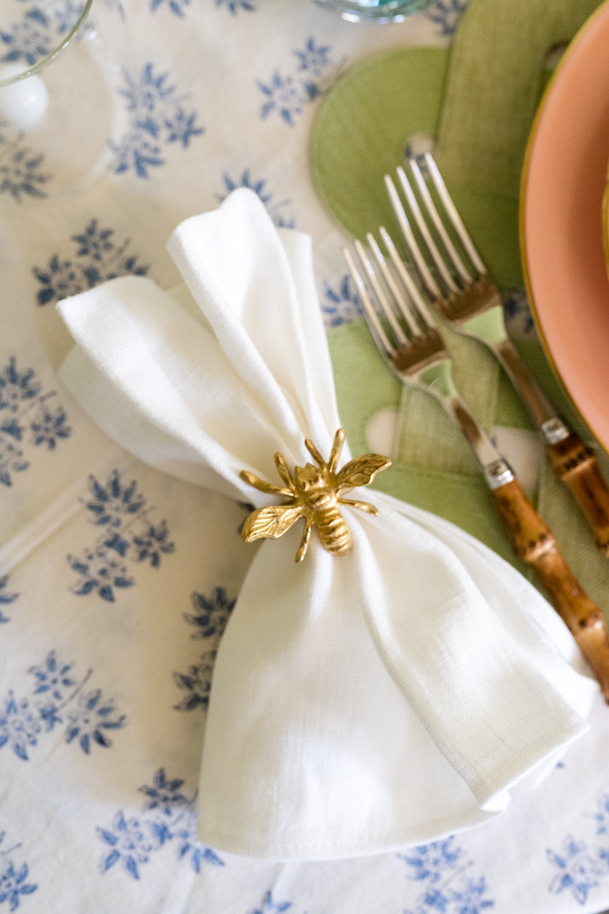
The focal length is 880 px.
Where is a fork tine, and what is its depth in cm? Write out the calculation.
Pixel: (425, 231)
Edge pixels: (397, 166), (455, 292)
Span in the image = √((455 - 397)² + (292 - 166)²) = 139 px
True span ≈ 5.7 cm
Distance from the camera = focal length × true span / span in the image = 880 × 5.7 / 139 = 36.1 cm
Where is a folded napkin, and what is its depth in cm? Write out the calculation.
Pixel: (322, 632)
Edge pixels: (172, 239), (450, 829)
Span in the image = √((450 - 172)² + (829 - 239)²) = 652 px
True span ≈ 23.2 cm
Distance from the camera = focal length × true span / span in the image = 880 × 23.2 / 652 = 31.3 cm
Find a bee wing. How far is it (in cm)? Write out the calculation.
Pixel: (270, 522)
Edge pixels: (241, 534), (302, 509)
Span in the image = √((302 - 241)² + (534 - 509)²) = 66 px
True span ≈ 2.2 cm
Distance from the camera = focal length × true span / span in the image = 880 × 2.2 / 66 = 29.3 cm
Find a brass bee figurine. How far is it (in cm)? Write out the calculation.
Pixel: (314, 498)
Edge pixels: (243, 537), (387, 458)
Span in the image = √((387 - 243)² + (537 - 458)²) = 164 px
True span ≈ 5.5 cm
Distance from the camera = focal length × true span / span in the image = 880 × 5.5 / 164 = 29.5 cm
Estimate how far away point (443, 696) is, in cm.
29.5
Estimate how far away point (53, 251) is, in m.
0.365
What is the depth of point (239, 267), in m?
0.324
